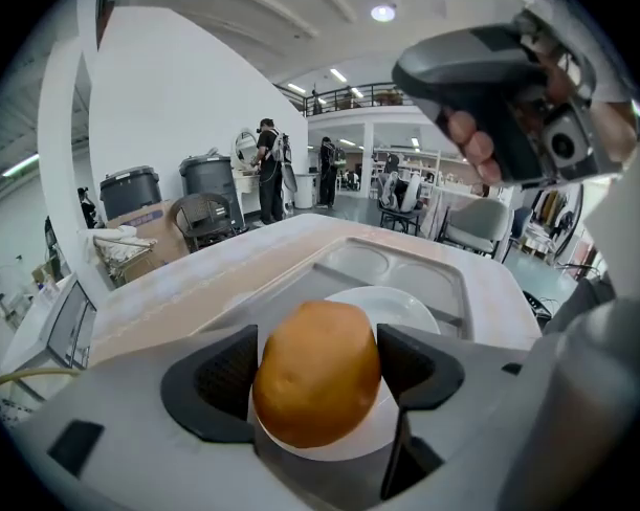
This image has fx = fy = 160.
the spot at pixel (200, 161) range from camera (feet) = 3.9
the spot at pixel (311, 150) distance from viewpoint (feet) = 17.1
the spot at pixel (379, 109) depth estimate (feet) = 10.6
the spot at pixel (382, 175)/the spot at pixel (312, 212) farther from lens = spot at pixel (312, 212)
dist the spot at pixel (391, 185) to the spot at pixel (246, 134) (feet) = 7.7
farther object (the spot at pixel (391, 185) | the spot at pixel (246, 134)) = spot at pixel (246, 134)
